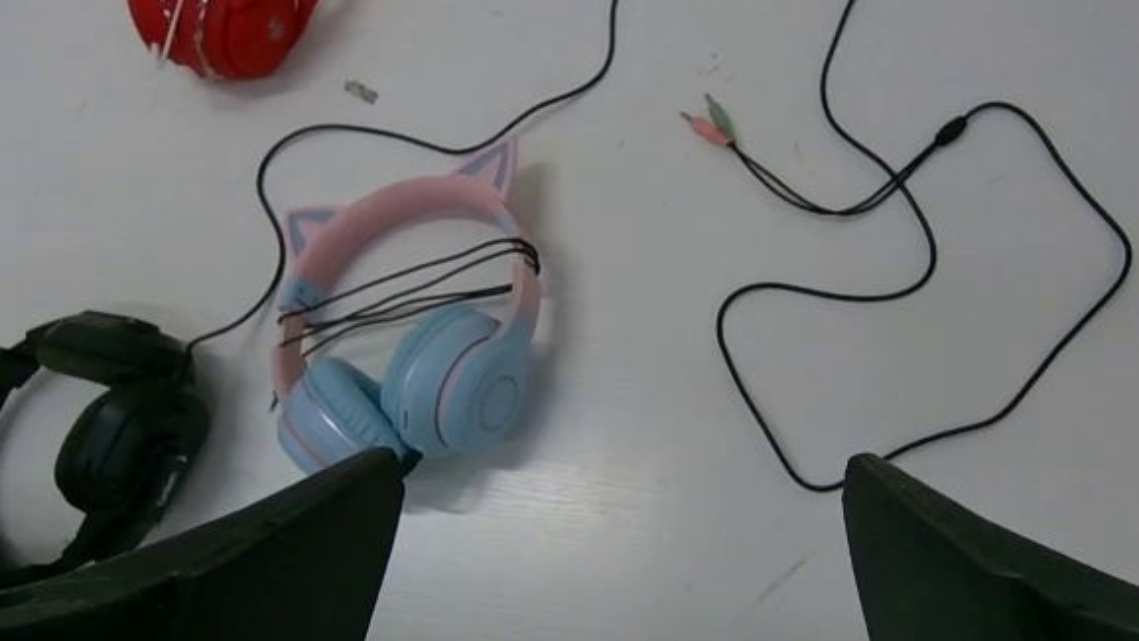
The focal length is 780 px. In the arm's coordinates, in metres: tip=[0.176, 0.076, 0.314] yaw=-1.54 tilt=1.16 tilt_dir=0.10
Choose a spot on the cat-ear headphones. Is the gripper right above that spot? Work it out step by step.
Cat-ear headphones: at (448, 399)
Spot straight below the gripper: (735, 550)
Error right in the picture ~ -0.144 m
Error up in the picture ~ 0.075 m
Picture right, in the arm's axes = (cos(yaw), sin(yaw)) = (cos(-1.54), sin(-1.54)) = (0.031, -1.000)
Picture up, in the arm's axes = (-sin(yaw), cos(yaw)) = (1.000, 0.031)
Move = error right * picture right + error up * picture up = -0.144 * (0.031, -1.000) + 0.075 * (1.000, 0.031) = (0.071, 0.146) m
New position = tip + move = (0.176, 0.076) + (0.071, 0.146) = (0.247, 0.222) m
Length of the move = sqrt(0.071**2 + 0.146**2) = 0.162 m
Lined up (within 0.02 m)? 0.162 >= 0.02, so no
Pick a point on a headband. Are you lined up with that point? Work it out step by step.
Headband: at (326, 237)
Spot straight below the gripper: (735, 550)
Error right in the picture ~ -0.259 m
Error up in the picture ~ 0.200 m
Picture right, in the arm's axes = (cos(yaw), sin(yaw)) = (cos(-1.54), sin(-1.54)) = (0.031, -1.000)
Picture up, in the arm's axes = (-sin(yaw), cos(yaw)) = (1.000, 0.031)
Move = error right * picture right + error up * picture up = -0.259 * (0.031, -1.000) + 0.200 * (1.000, 0.031) = (0.192, 0.265) m
New position = tip + move = (0.176, 0.076) + (0.192, 0.265) = (0.368, 0.341) m
Length of the move = sqrt(0.192**2 + 0.265**2) = 0.327 m
Lined up (within 0.02 m)? 0.327 >= 0.02, so no
